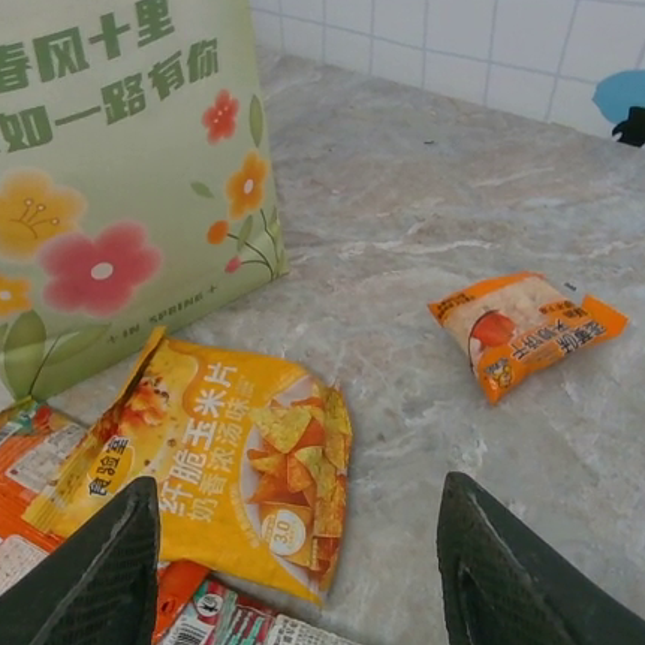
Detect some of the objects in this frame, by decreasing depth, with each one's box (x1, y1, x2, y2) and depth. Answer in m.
1. small orange snack packet: [428, 272, 629, 404], 0.352 m
2. yellow snack bag: [24, 329, 352, 603], 0.303 m

